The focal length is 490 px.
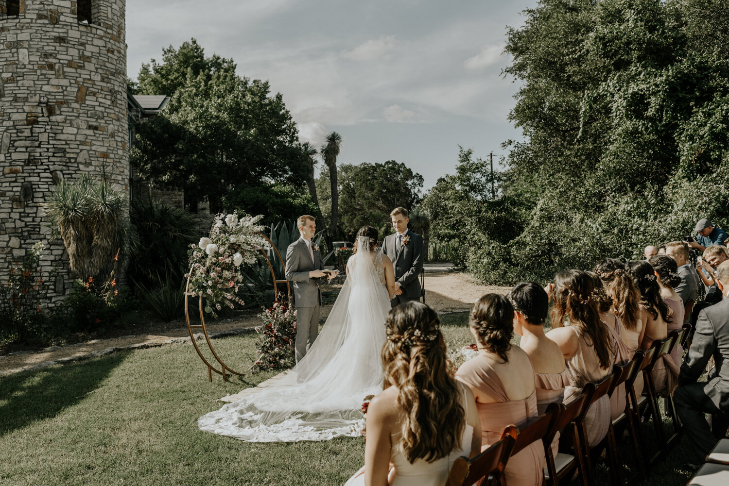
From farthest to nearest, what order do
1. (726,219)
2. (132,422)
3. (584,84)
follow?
1. (584,84)
2. (726,219)
3. (132,422)

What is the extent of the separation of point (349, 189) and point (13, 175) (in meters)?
41.4

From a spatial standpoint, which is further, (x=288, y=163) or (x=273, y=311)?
(x=288, y=163)

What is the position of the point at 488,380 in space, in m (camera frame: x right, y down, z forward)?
(0.63, 0.70, 2.48)

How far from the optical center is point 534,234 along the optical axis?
1511 centimetres

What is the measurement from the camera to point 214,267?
249 inches

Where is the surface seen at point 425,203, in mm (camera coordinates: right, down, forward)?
(4357, -2812, 34906)

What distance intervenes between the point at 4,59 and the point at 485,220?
1482 centimetres

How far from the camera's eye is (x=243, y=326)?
10.3 metres

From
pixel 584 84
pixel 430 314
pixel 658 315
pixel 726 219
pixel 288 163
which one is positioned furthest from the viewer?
pixel 288 163

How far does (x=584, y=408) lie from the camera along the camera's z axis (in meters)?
2.80

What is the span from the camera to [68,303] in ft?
35.1

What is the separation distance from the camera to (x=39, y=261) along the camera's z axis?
38.6 ft

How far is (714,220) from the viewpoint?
9.18m

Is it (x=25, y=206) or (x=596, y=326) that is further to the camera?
(x=25, y=206)

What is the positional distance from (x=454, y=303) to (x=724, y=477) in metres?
11.0

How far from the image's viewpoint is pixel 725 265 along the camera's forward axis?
11.9 ft

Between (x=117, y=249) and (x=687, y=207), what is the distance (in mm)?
12429

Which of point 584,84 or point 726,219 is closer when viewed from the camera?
point 726,219

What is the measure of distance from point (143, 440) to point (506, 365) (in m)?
3.66

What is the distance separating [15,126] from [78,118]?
1.40m

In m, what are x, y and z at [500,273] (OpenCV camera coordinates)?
(4.65, 1.03, 16.66)

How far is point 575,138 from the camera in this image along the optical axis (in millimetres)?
14430
